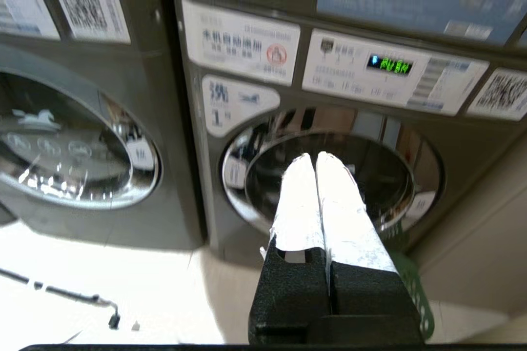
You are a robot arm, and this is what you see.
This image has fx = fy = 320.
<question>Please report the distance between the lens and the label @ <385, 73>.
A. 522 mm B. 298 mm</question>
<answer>A</answer>
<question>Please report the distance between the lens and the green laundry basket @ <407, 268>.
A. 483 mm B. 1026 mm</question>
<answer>B</answer>
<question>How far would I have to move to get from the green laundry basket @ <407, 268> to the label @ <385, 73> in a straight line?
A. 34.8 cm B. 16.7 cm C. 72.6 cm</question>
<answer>C</answer>
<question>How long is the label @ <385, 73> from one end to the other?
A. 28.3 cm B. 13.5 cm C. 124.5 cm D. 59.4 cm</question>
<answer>A</answer>
